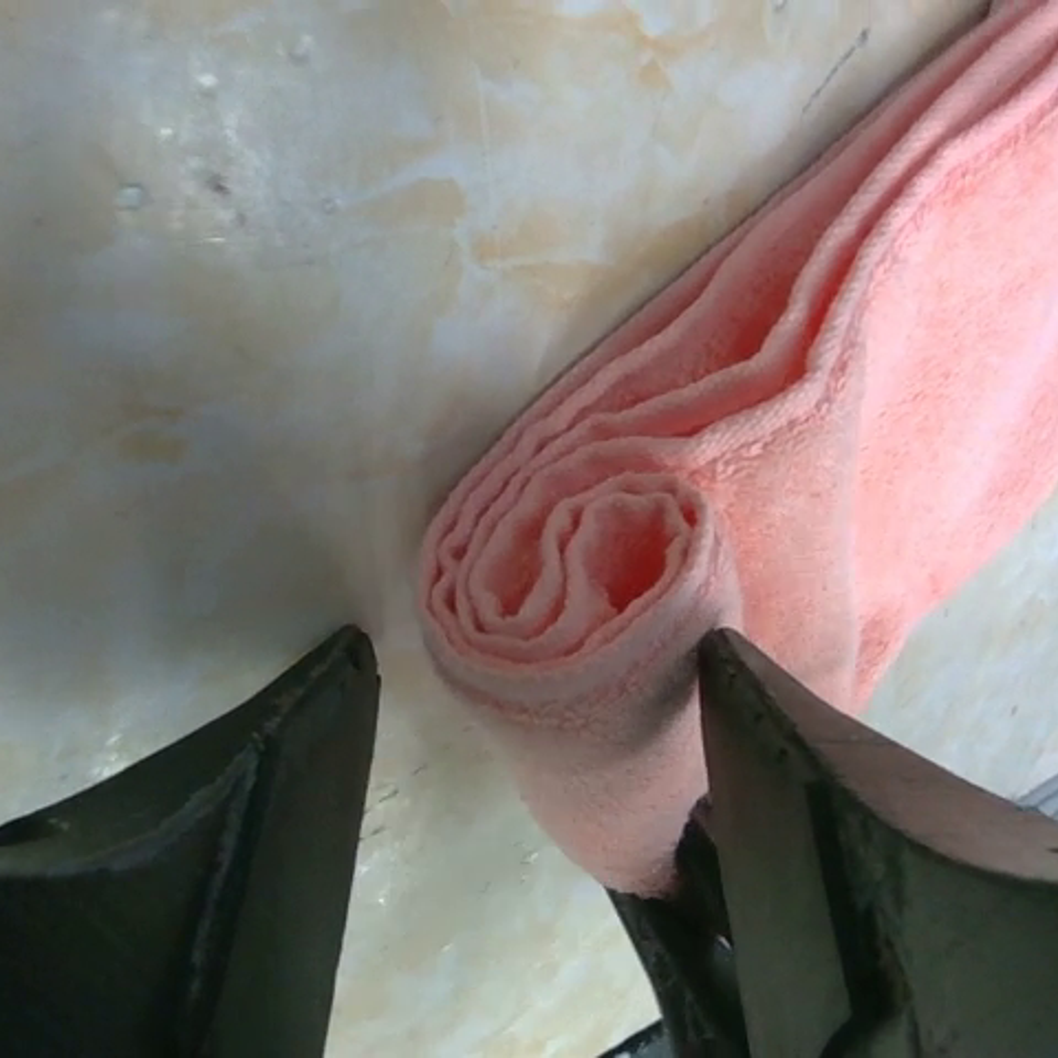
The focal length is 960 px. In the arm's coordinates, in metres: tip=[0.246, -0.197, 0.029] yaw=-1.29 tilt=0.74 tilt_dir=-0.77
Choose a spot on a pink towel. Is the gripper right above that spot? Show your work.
Pink towel: at (776, 468)
Going straight down, the gripper lands at: (536, 652)
Offset right in the picture ≈ 0.044 m
Offset up in the picture ≈ 0.022 m
Picture right, in the arm's axes = (cos(yaw), sin(yaw)) = (cos(-1.29), sin(-1.29)) = (0.277, -0.961)
Picture up, in the arm's axes = (-sin(yaw), cos(yaw)) = (0.961, 0.277)
Move = offset right × picture right + offset up × picture up = 0.044 × (0.277, -0.961) + 0.022 × (0.961, 0.277) = (0.033, -0.036) m
Goal = tip + move = (0.246, -0.197) + (0.033, -0.036) = (0.279, -0.233) m
Length of the move = √(0.033² + (-0.036)²) = 0.049 m
Lined up (within 0.02 m)? 0.049 ≥ 0.02, so no
